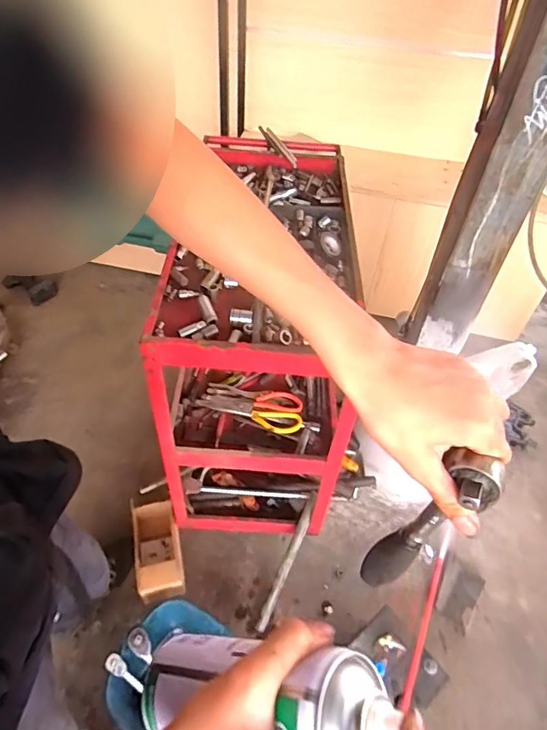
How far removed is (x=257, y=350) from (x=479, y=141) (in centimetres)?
54.7

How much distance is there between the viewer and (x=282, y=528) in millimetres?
1294

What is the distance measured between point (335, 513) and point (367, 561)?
0.965 m

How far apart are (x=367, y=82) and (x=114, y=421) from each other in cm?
135.4

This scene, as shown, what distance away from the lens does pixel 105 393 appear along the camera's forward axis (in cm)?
160.6

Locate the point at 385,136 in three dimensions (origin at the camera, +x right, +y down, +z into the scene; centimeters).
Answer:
(39.7, -81.7, 166.1)

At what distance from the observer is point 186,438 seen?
1074 millimetres

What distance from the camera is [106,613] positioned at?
3.999ft

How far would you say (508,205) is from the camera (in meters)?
0.840

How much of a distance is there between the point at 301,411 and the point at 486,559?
0.732 m

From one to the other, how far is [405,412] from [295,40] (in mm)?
1527

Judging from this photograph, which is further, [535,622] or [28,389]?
[28,389]

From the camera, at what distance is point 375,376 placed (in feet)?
1.071

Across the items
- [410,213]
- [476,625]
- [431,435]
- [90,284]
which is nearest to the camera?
[431,435]

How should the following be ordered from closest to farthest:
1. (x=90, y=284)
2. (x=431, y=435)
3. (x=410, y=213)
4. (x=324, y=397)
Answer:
(x=431, y=435) < (x=324, y=397) < (x=410, y=213) < (x=90, y=284)

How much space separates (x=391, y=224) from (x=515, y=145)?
825mm

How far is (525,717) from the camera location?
116.6cm

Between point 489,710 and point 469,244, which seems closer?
point 469,244

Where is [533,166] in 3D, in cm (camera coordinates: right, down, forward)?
(42.8, -32.9, 78.0)

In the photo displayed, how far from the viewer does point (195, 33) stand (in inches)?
59.45

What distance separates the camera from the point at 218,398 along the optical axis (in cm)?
111.9

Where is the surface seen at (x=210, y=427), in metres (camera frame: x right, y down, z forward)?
(-0.142, 0.135, 1.093)

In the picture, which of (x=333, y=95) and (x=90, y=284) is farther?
(x=90, y=284)
